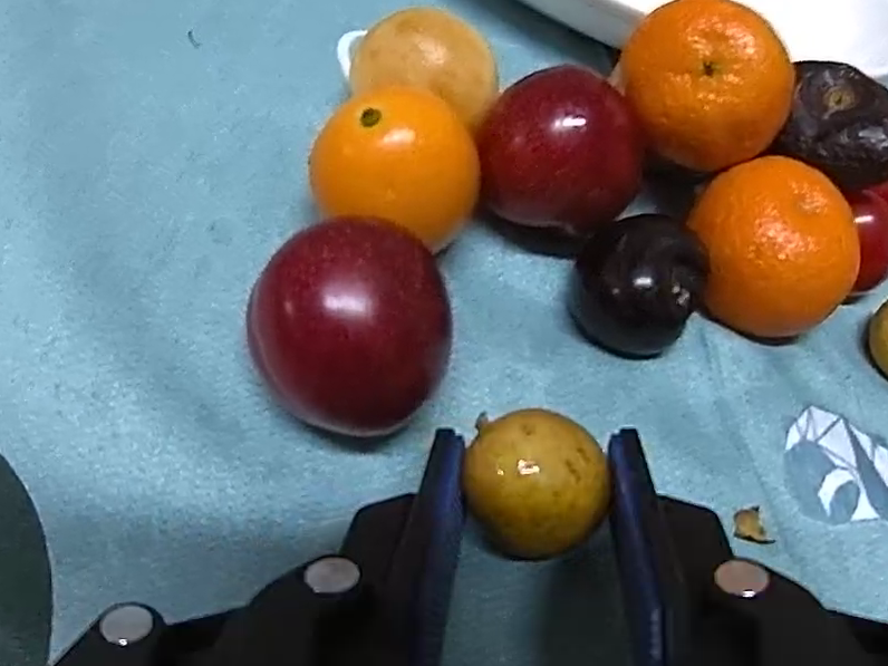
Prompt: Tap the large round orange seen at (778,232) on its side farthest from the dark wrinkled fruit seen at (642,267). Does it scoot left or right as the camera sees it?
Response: left

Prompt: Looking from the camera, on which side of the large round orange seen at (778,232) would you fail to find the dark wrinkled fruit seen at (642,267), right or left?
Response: right

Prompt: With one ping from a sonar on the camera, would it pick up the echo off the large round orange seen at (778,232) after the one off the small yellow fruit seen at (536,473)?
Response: yes

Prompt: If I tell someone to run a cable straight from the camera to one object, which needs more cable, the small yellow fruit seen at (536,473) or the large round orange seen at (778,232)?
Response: the large round orange

